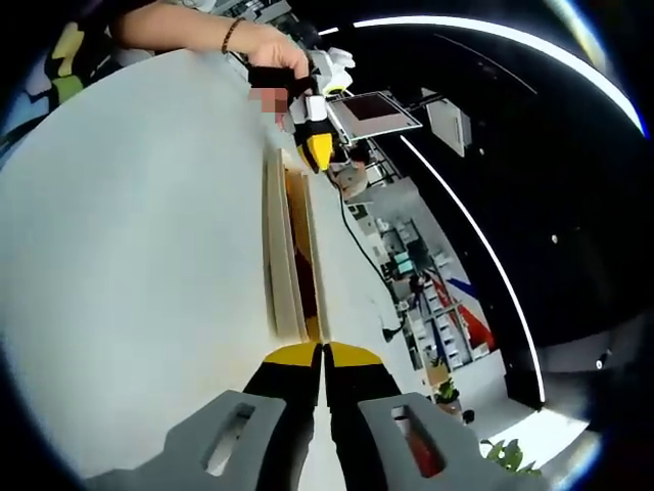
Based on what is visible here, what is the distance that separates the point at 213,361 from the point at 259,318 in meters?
0.049

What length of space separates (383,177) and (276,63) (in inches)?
239.58

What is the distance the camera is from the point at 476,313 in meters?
3.806

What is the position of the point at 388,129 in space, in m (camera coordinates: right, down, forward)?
(0.197, -0.352, 0.569)

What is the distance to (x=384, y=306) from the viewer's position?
2.285 feet

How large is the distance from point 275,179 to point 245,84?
269 millimetres

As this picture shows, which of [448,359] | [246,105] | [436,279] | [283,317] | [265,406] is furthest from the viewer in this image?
[436,279]

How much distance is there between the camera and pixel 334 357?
0.294ft

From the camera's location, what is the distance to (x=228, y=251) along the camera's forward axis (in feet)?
0.418

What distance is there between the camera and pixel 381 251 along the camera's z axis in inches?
152.91

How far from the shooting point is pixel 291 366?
7.8 cm

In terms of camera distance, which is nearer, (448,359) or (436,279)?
(448,359)

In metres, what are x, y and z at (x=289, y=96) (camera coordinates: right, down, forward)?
(-0.047, -0.207, 0.247)

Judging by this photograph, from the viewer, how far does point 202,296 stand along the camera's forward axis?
0.094 meters

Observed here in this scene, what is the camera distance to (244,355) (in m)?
0.101

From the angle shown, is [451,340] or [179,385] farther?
[451,340]

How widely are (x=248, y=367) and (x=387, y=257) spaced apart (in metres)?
4.206
